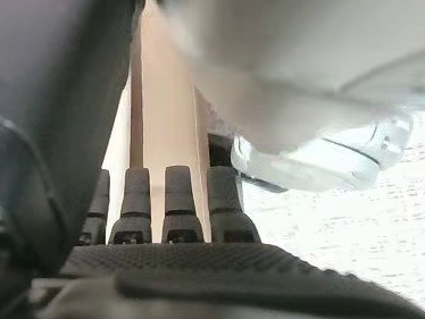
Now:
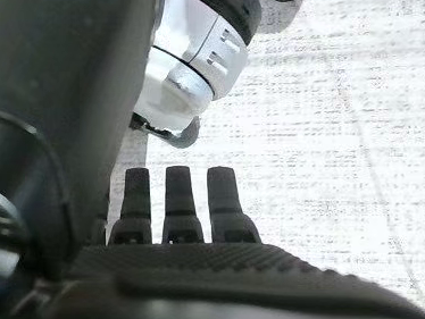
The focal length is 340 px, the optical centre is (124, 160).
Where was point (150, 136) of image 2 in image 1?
[243, 184]
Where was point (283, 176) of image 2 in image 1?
[406, 207]
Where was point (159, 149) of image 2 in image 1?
[255, 196]
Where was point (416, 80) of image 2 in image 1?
out of view
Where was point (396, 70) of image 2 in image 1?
out of view
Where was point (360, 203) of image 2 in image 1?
out of view
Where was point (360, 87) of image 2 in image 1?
out of view
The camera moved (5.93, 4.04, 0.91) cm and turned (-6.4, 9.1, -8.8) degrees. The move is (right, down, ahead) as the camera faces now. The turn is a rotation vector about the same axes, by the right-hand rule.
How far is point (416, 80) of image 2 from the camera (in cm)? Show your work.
In image 1: out of view, so can't triangulate
Depth ≈ 53.5 cm
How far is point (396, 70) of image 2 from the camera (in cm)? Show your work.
In image 1: out of view, so can't triangulate
Depth ≈ 54.1 cm
